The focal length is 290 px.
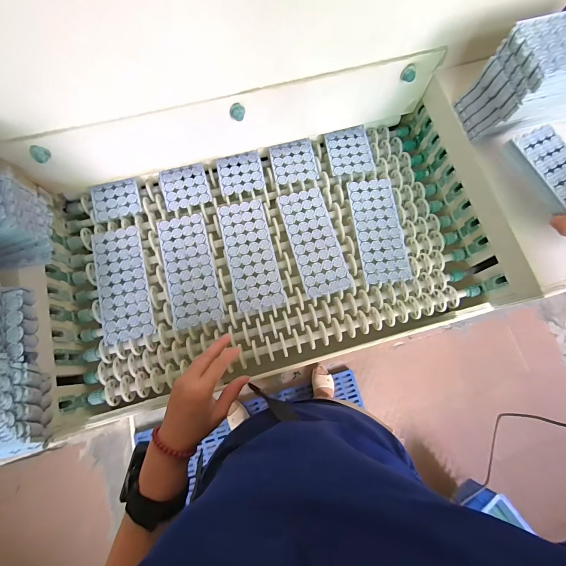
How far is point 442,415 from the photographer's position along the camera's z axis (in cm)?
134.6

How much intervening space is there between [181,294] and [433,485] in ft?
4.685

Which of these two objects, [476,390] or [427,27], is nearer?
[427,27]

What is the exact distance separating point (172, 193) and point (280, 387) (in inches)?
41.77

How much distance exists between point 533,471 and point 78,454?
198.2 centimetres

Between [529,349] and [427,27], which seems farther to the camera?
[529,349]

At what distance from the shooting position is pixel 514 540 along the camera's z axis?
0.193 metres

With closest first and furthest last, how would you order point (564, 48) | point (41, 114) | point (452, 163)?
point (564, 48)
point (41, 114)
point (452, 163)

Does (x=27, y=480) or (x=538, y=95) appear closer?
(x=538, y=95)

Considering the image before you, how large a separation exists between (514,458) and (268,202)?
1.534m

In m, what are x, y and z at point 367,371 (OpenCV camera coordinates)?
(0.396, 0.417, 1.345)

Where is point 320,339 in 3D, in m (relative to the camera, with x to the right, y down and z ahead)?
(0.065, 0.100, 0.506)

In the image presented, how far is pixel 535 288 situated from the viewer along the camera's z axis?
0.426 metres

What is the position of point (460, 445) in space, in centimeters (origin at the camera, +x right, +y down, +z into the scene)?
(82.5, 75.9, 131.6)

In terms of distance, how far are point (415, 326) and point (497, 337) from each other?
121.8cm

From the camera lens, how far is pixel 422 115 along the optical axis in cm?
57.0

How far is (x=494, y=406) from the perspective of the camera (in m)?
1.361

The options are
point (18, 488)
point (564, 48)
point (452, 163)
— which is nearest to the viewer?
point (564, 48)

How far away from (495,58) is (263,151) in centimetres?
37.6

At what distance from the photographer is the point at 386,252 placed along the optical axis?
0.524m

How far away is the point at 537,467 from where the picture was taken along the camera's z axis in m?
1.154

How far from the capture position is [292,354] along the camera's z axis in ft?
1.644

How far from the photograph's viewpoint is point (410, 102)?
1.864 feet
